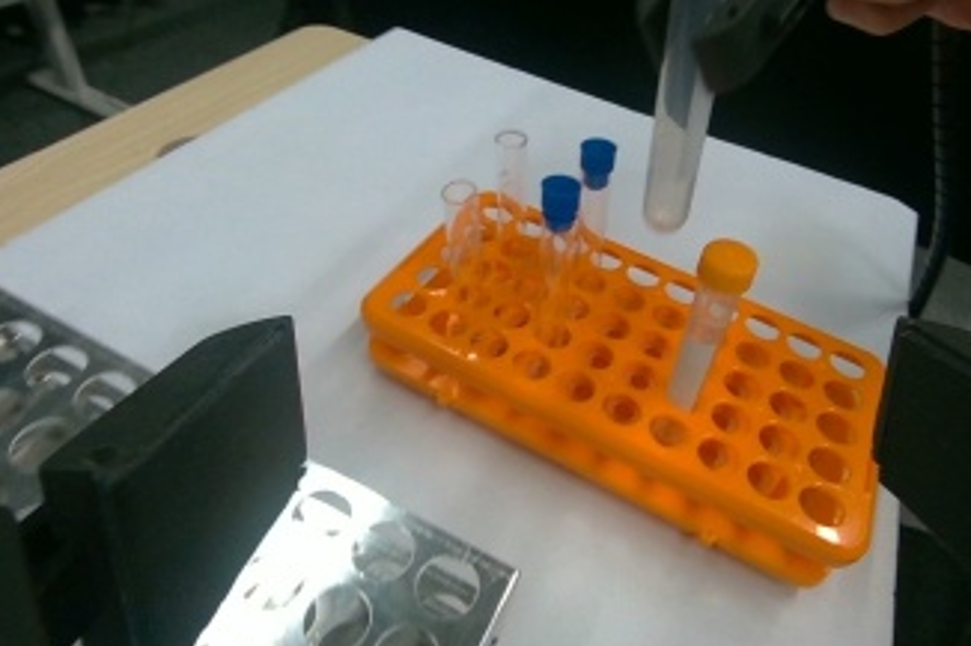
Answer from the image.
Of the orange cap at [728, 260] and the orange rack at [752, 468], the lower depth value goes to the orange cap.
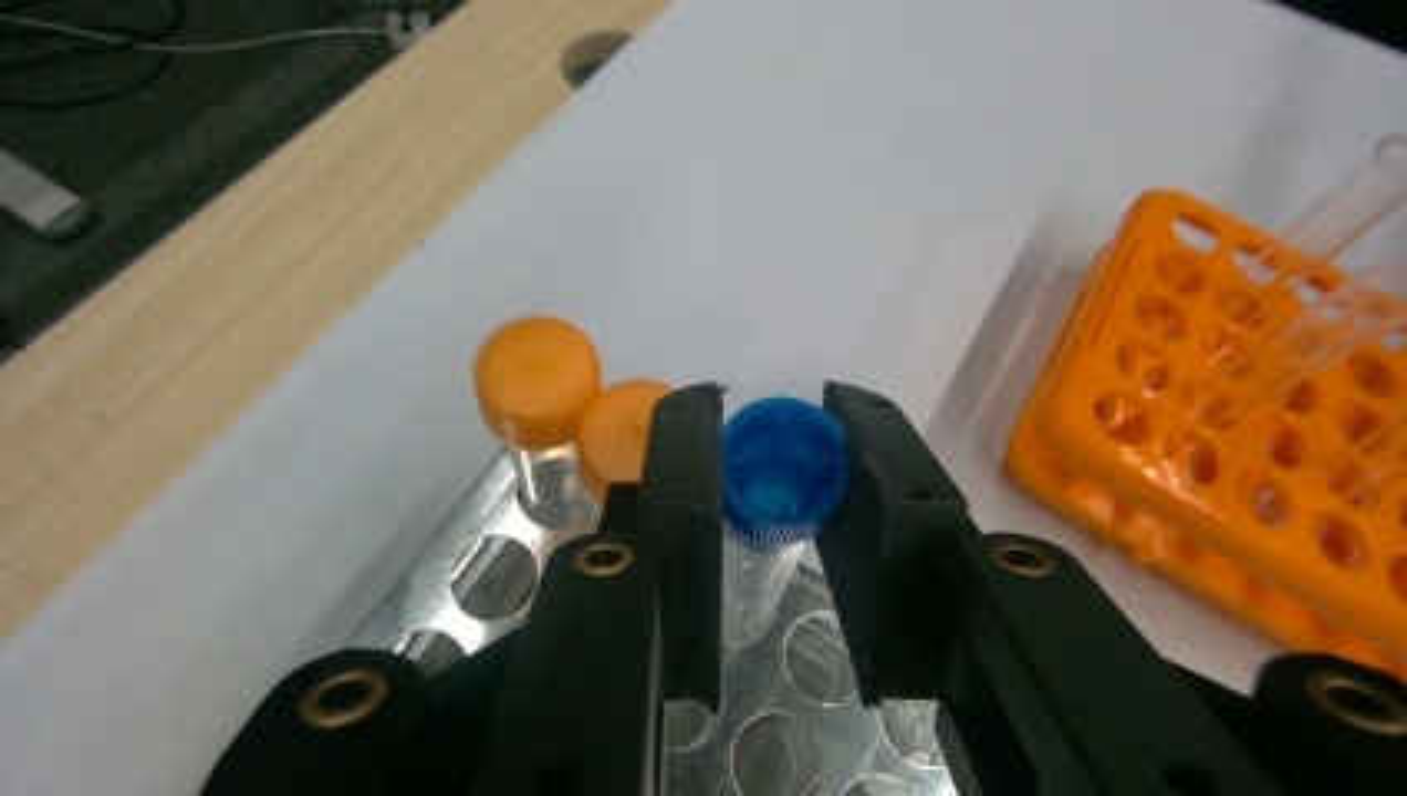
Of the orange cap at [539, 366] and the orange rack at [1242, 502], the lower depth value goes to the orange cap.
